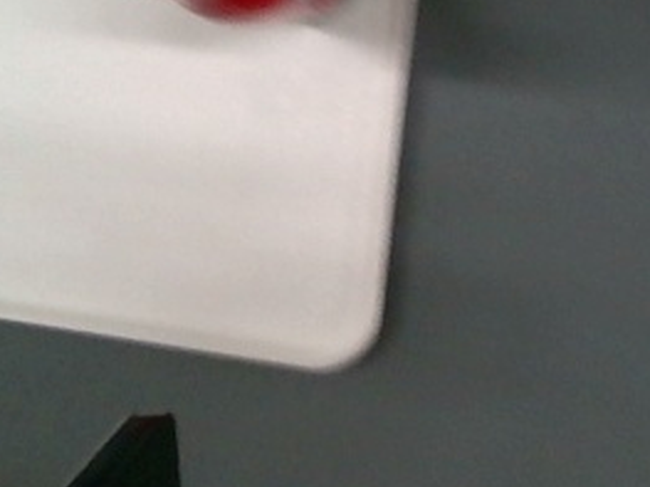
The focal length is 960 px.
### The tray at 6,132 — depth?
53.7 cm

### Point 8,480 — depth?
58.1 cm

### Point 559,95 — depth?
45.8 cm

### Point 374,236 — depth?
49.7 cm

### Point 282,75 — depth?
49.1 cm

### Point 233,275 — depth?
52.2 cm

